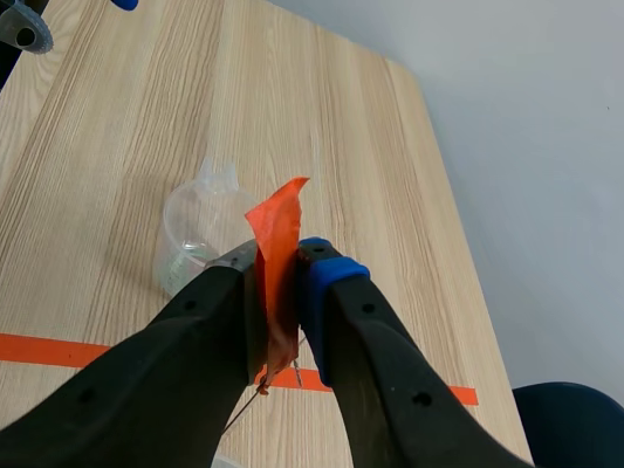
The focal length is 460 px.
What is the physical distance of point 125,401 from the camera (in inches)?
2.46

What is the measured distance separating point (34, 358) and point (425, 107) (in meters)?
0.75

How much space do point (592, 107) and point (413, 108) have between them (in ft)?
1.05

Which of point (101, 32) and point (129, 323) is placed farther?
point (101, 32)

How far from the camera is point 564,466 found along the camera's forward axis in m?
0.51

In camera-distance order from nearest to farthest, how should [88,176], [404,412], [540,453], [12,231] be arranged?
1. [404,412]
2. [12,231]
3. [88,176]
4. [540,453]

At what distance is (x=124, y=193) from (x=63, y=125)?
0.10 m

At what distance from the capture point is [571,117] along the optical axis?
824mm

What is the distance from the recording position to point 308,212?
567mm

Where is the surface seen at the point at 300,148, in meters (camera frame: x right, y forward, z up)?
(-0.015, 0.630, 0.117)

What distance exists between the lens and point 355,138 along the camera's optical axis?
0.70m

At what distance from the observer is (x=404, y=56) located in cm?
92.0

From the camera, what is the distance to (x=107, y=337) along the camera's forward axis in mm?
377

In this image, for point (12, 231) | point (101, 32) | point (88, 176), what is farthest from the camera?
point (101, 32)

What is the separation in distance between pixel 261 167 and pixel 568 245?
72.3 cm

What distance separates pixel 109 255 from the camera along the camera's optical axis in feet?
1.37

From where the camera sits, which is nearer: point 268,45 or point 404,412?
point 404,412

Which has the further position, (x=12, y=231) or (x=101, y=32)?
(x=101, y=32)

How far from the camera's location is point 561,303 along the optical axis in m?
1.03

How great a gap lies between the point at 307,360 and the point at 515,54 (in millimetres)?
694

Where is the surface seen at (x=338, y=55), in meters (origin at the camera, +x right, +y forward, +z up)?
(0.049, 0.825, 0.319)

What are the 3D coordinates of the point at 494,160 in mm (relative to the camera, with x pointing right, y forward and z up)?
(380, 938, 153)

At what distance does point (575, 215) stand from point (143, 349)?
101.2 cm
